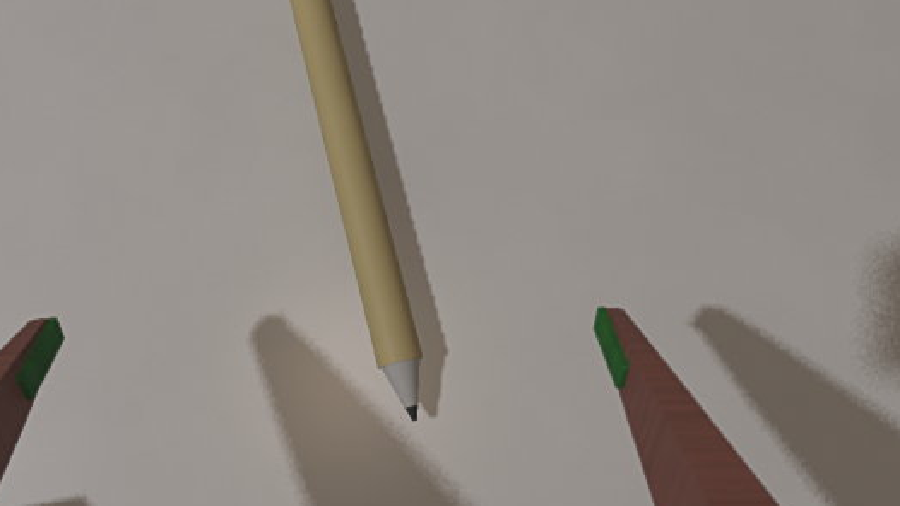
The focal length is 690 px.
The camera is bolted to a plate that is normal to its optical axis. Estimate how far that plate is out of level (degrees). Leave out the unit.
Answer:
16
